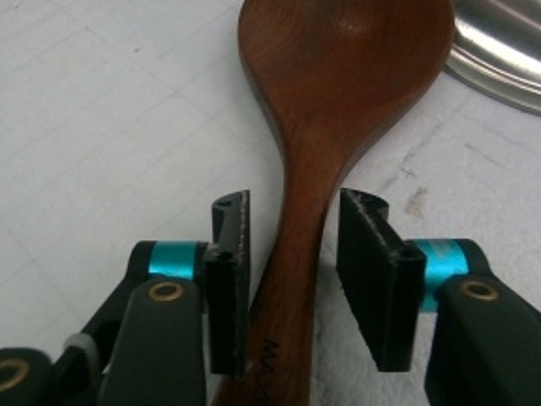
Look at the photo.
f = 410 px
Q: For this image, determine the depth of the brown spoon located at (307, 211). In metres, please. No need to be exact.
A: 0.10 metres from the camera.
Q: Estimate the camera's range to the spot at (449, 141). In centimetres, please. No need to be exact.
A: It's about 13 centimetres away.
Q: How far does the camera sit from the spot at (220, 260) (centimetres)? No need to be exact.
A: It's roughly 7 centimetres from the lens.
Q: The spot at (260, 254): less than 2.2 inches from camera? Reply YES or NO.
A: NO
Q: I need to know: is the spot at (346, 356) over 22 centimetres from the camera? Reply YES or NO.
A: NO
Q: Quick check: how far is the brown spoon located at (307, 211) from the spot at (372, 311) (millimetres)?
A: It's about 35 millimetres.
